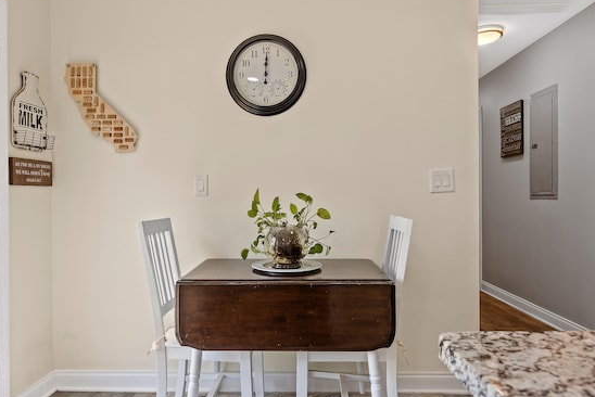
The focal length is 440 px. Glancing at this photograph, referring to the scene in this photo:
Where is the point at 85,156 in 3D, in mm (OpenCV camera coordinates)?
(-1146, -225, 2334)

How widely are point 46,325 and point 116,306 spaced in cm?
37

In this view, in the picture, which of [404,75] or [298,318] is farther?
[404,75]

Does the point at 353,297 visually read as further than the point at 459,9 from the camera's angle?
No

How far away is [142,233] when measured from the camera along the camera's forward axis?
1837mm

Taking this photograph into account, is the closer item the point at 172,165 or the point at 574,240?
the point at 172,165

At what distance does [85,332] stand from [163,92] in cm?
136

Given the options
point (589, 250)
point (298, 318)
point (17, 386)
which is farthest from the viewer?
point (589, 250)

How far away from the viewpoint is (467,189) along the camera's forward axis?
7.58ft

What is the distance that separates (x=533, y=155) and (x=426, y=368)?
2.28 metres

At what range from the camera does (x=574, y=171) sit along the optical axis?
3.23 metres

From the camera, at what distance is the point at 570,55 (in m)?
3.26

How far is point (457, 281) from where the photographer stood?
7.61 feet

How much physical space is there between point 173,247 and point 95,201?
0.56 m

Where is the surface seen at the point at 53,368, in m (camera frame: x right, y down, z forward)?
(-1.32, 0.92, 2.33)

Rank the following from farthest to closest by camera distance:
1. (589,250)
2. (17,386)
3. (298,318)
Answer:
(589,250), (17,386), (298,318)

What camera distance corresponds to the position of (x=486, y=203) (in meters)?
4.65

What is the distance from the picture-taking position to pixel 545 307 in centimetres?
357

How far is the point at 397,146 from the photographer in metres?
2.31

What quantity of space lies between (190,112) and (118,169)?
19.5 inches

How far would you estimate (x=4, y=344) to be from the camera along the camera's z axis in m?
1.94

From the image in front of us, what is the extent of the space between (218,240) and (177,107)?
0.74 metres

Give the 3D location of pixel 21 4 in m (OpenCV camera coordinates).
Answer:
(-1.34, -0.94, 2.09)
